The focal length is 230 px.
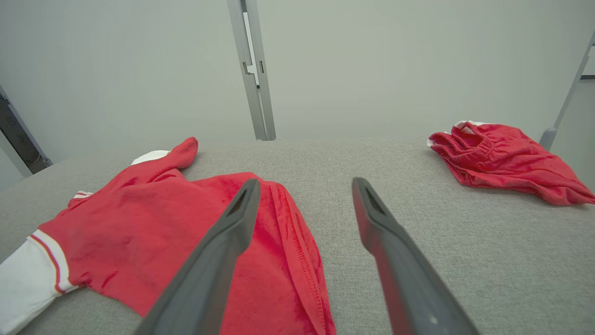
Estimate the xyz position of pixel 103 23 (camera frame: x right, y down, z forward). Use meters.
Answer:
(-0.610, -0.455, 0.691)

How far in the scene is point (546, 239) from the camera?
0.737ft

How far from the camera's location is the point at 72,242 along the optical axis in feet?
0.839

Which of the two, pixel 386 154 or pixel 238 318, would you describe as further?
pixel 386 154

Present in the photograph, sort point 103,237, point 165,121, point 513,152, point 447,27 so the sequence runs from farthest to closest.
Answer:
point 165,121 > point 447,27 > point 513,152 > point 103,237

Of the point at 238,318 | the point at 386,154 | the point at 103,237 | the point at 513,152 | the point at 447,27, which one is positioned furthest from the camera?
the point at 447,27

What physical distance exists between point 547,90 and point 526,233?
30.01 inches

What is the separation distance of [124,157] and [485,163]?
65.6 centimetres

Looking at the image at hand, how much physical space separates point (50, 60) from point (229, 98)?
65.5cm

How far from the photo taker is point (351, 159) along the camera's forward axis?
39.0 cm

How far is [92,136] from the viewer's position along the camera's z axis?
0.902 meters

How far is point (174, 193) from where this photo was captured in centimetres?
25.8

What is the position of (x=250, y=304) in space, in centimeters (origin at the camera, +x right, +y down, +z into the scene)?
(-3.7, 11.0, 18.2)

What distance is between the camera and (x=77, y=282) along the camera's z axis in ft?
0.714

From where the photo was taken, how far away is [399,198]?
293 mm

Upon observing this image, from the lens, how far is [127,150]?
1.759 ft

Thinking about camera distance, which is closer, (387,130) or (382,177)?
(382,177)

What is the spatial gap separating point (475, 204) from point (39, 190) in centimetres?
71.1

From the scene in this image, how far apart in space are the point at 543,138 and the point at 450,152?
0.750 m

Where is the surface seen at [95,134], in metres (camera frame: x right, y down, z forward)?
(-0.812, -0.132, 0.899)

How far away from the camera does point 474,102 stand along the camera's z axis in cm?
72.0

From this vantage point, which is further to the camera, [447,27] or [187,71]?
[187,71]

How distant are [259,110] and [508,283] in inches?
29.35
